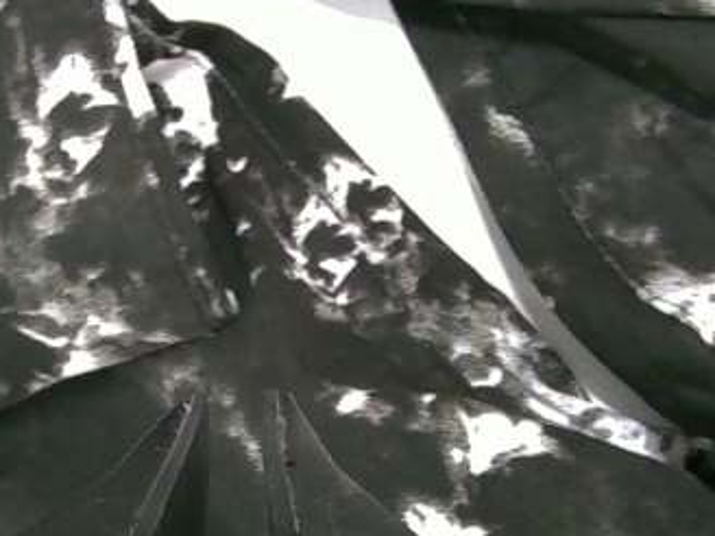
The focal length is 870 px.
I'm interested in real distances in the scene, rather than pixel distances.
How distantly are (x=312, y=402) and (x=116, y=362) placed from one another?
6.4 cm

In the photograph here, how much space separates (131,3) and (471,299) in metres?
0.139

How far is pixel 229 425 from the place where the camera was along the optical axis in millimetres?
230

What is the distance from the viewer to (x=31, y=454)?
270mm

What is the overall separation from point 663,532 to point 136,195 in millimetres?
144

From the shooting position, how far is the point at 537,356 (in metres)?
0.248

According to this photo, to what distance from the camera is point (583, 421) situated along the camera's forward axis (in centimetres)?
23.9

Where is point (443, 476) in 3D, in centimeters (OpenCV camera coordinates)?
(2.0, 4.8, 20.1)

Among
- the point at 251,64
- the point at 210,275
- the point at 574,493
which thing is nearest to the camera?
the point at 574,493

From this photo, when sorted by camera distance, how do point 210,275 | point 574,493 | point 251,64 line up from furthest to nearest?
1. point 251,64
2. point 210,275
3. point 574,493

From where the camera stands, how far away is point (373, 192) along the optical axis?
0.870 feet

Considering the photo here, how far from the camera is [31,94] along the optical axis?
21.7 cm

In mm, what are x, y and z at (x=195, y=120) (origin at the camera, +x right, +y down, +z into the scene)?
(-54, -48, 281)

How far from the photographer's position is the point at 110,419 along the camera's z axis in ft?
0.853

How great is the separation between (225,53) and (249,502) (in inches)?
5.67

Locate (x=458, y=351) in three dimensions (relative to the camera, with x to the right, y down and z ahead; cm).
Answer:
(2.8, 2.4, 24.7)

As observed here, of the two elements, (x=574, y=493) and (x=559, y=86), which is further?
(x=559, y=86)

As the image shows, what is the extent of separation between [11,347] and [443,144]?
13.9cm

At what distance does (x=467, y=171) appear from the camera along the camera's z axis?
0.871ft

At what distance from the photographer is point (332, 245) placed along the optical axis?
0.854 ft

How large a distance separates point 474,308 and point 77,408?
12.6 centimetres

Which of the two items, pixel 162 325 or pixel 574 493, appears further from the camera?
pixel 162 325
